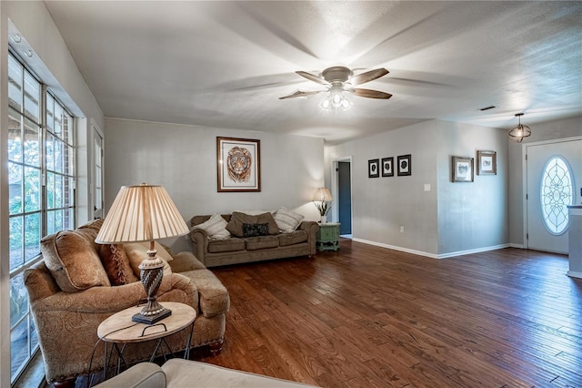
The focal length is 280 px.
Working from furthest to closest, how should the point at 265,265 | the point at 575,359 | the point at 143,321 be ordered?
the point at 265,265 → the point at 575,359 → the point at 143,321

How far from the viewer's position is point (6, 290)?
4.20 feet

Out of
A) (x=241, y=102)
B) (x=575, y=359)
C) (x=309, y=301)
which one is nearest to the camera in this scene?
(x=575, y=359)

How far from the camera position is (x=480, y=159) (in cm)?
541

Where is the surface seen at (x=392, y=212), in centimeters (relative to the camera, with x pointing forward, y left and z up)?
(573, -206, -38)

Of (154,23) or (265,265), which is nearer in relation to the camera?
(154,23)

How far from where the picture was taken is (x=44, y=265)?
5.50 ft

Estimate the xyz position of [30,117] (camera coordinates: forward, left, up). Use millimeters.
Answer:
(1861, 1715, 506)

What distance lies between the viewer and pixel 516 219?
5.77 meters

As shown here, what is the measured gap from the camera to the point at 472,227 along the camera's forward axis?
17.4ft

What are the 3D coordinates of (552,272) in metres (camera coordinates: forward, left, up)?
(4.01, -3.70, -1.11)

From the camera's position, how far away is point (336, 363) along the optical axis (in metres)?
1.95

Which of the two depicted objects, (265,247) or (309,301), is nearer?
(309,301)

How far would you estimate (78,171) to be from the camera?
9.55 ft

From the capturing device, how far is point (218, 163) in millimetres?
5328

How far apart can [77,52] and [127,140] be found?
8.09 feet

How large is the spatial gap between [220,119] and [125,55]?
2.25 meters

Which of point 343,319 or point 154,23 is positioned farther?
point 343,319

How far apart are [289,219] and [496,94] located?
3629 millimetres

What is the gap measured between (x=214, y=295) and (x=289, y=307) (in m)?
1.12

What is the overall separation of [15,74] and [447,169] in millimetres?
5521

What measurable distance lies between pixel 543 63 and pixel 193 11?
10.5 ft

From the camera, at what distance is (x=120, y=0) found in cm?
179
